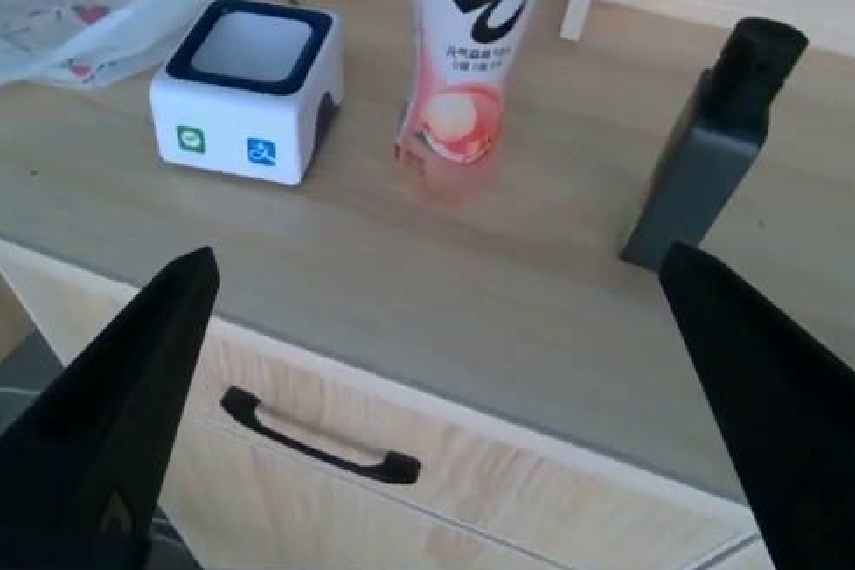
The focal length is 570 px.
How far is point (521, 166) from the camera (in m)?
0.398
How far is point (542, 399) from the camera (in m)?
0.286
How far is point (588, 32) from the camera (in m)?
0.523
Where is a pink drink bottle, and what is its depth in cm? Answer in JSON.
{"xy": [469, 69], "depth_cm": 29.5}
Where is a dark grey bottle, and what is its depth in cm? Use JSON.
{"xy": [712, 144], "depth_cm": 26.9}
